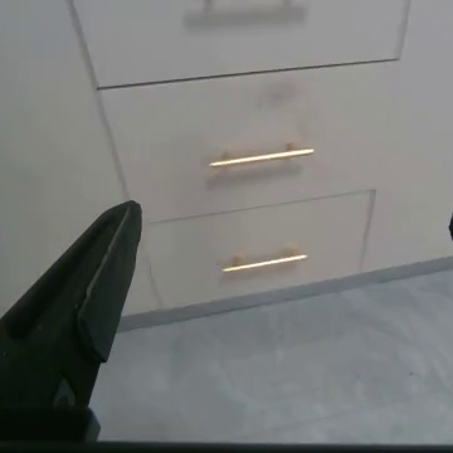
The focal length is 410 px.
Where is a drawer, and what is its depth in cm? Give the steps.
Pixel: (157, 39)
Edges: (87, 43), (400, 43)
Size in the image = 400 - 87 = 313 px
True size ≈ 40.6 cm
Depth = focal length * true size / size in the image = 410 * 40.6 / 313 = 53.2 cm
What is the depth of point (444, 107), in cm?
66.5
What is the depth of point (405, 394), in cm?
77.4
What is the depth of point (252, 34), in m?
0.513
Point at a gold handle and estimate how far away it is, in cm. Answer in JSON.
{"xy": [293, 151], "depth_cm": 63.0}
